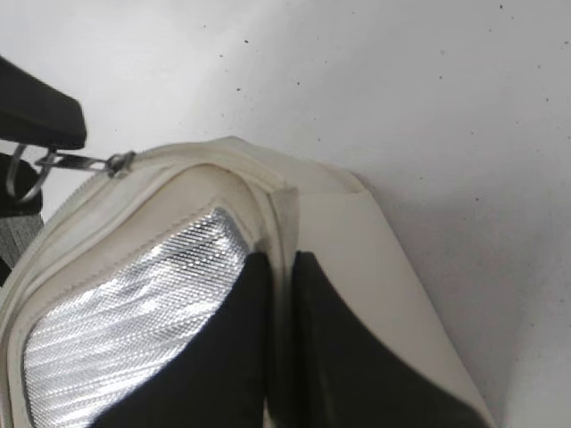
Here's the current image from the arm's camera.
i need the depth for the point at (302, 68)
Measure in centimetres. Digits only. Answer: 24.5
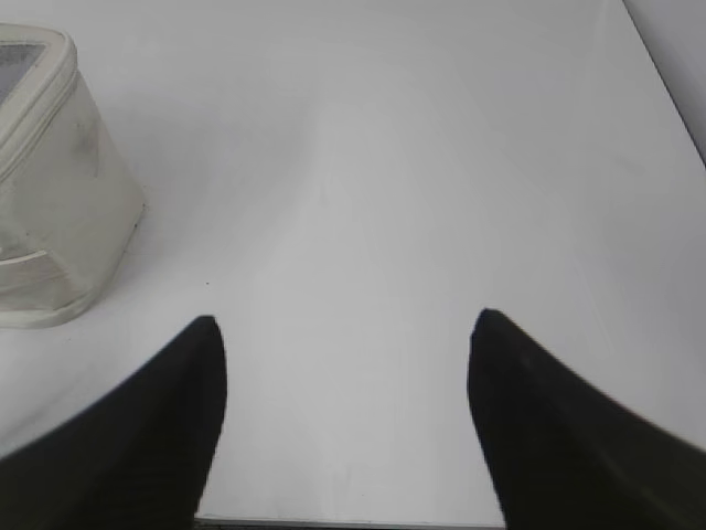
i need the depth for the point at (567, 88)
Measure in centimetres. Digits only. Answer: 51.9
